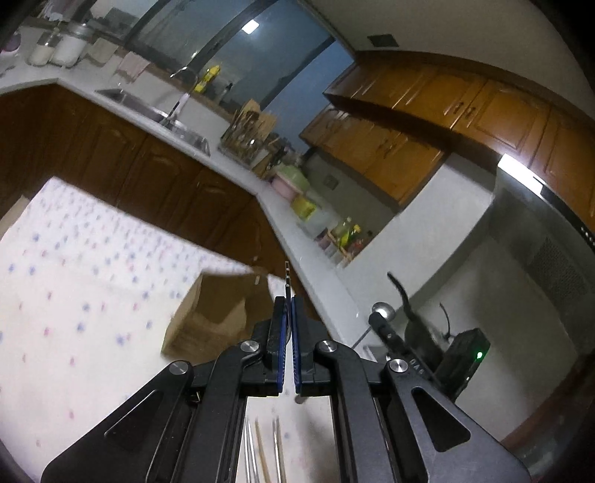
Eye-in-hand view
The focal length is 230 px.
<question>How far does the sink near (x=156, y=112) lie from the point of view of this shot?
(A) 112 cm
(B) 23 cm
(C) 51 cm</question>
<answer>A</answer>
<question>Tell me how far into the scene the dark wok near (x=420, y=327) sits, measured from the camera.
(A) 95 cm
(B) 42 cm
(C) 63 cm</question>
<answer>C</answer>
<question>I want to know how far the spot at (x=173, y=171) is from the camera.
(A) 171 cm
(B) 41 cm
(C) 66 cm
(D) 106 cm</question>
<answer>D</answer>
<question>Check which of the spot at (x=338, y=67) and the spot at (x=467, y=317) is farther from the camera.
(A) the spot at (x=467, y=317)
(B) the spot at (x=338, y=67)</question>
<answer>B</answer>
